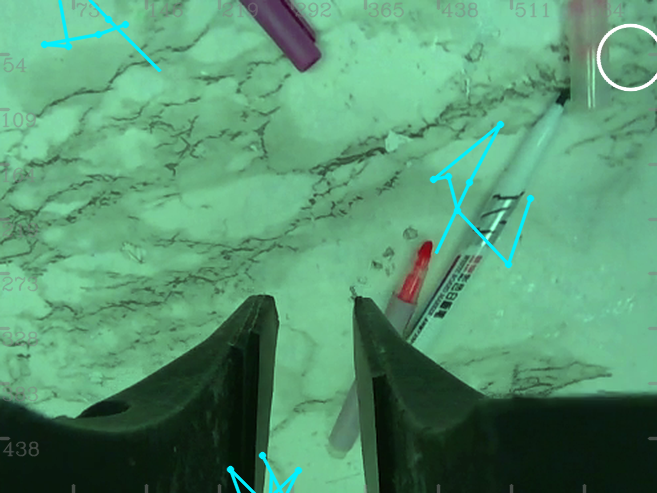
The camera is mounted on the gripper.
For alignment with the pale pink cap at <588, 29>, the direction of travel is right.
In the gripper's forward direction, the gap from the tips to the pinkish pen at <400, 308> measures 3.6 centimeters.
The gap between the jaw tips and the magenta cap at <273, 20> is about 11.0 centimeters.
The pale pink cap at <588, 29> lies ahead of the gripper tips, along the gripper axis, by 9.6 centimeters.
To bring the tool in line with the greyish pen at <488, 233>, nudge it right.
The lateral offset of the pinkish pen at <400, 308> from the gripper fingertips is 3.4 centimeters to the right.
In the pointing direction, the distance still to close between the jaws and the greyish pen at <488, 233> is 5.2 centimeters.
